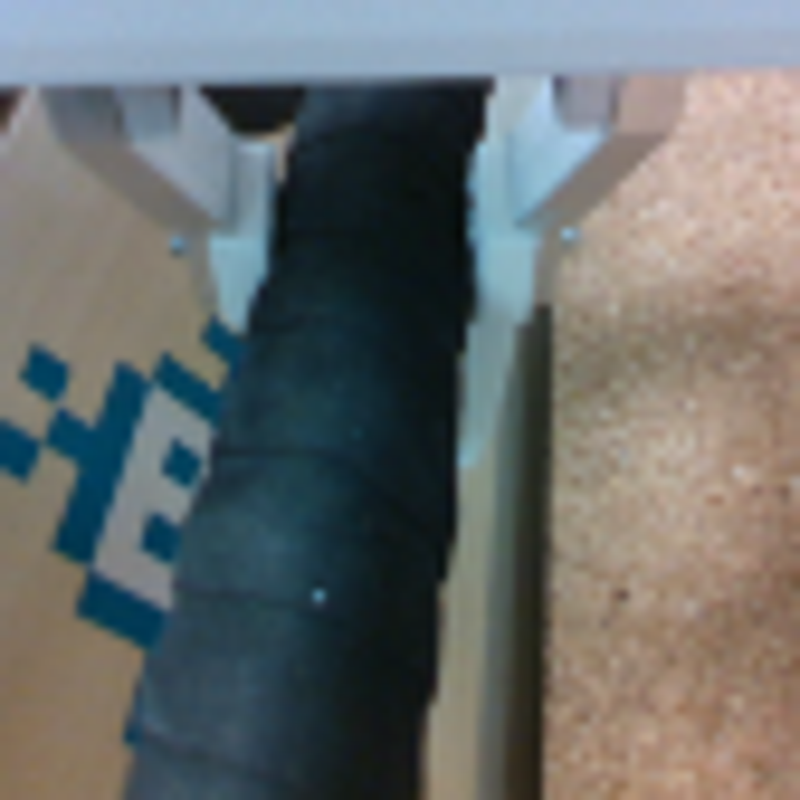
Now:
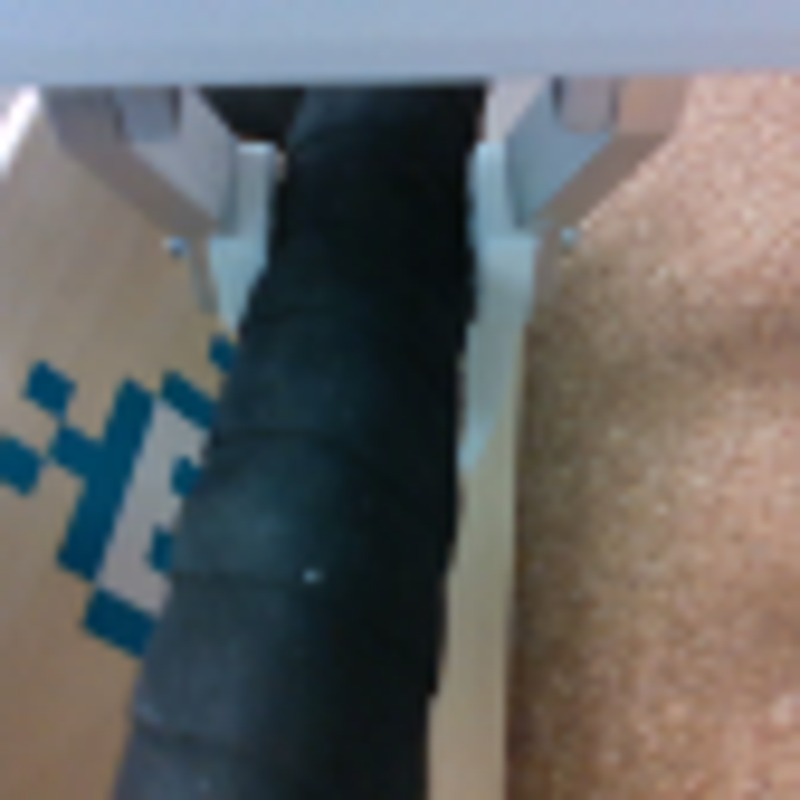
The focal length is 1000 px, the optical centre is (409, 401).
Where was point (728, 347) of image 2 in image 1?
out of view
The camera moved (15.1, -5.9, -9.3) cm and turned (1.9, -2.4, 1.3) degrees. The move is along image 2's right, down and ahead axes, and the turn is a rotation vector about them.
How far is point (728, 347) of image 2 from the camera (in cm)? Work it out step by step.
Same point in image 1: out of view, so can't triangulate
Depth by eye ≈ 27.5 cm
